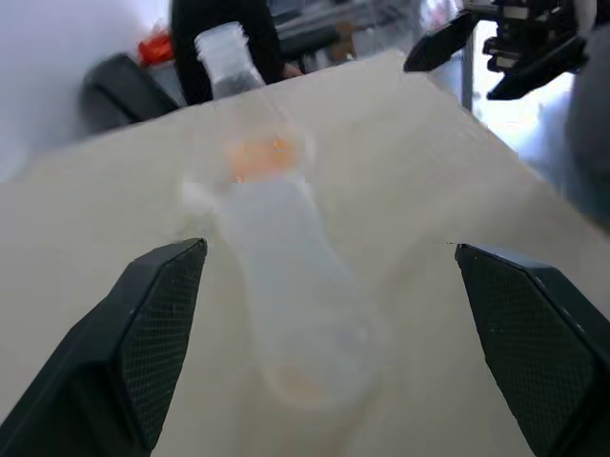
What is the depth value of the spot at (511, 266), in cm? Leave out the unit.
7.7
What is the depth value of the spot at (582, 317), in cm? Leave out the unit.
6.2
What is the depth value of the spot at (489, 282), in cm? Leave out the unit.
8.5
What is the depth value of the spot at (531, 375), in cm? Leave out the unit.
7.0
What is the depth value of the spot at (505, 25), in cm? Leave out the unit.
26.6
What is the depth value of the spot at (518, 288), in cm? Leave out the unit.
7.4
